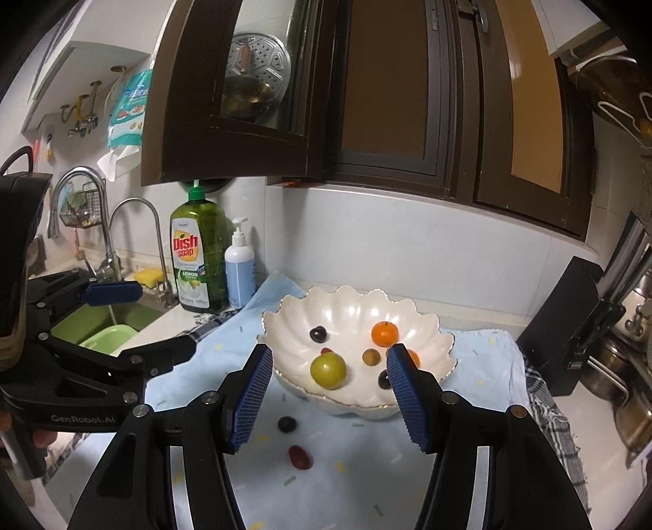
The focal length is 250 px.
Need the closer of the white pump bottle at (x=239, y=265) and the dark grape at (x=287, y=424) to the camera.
dark grape

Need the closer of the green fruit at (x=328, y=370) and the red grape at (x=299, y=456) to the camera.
red grape

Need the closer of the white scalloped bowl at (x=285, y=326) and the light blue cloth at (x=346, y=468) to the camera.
light blue cloth

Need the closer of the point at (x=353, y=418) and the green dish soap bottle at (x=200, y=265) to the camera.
point at (x=353, y=418)

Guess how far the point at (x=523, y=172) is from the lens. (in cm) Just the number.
38.2

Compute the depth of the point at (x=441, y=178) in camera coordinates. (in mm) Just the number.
502

